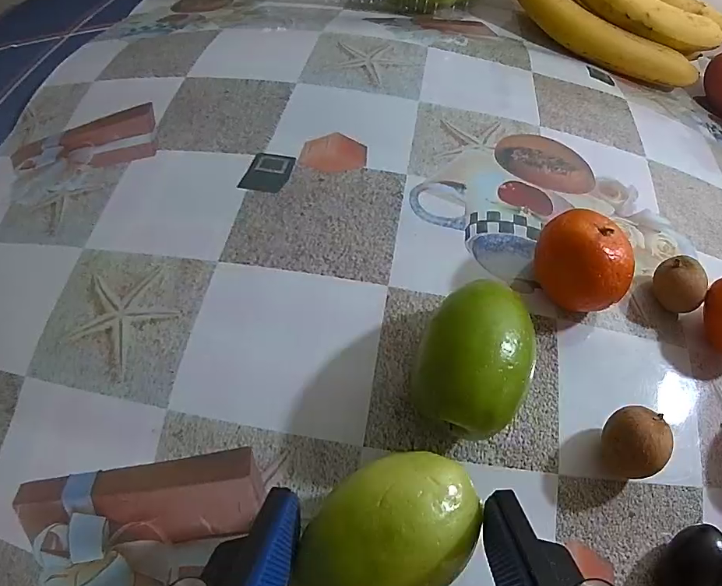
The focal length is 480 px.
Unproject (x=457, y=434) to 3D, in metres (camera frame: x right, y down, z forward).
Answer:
(0.031, 0.046, 0.148)

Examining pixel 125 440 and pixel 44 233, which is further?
pixel 44 233

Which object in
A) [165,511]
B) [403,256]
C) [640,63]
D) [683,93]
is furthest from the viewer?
[683,93]

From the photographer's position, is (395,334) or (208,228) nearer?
(395,334)

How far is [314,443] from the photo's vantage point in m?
0.146

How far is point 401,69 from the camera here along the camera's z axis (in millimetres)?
262

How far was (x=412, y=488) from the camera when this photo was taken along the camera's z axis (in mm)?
105

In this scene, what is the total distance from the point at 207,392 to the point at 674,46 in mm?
394

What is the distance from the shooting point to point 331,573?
0.317 feet

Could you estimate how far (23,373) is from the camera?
0.153 m

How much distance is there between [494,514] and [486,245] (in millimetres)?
122

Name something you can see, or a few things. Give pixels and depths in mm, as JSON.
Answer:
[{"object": "checkered tablecloth", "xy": [299, 230], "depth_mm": 193}]

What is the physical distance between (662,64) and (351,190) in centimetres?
27.4

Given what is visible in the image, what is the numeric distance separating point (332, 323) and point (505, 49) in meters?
0.243

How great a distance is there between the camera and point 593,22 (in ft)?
0.928

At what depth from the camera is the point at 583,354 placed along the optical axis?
0.554ft

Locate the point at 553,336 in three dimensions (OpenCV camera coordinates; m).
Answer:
(0.073, 0.015, 0.172)

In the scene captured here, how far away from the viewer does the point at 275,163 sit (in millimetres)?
214
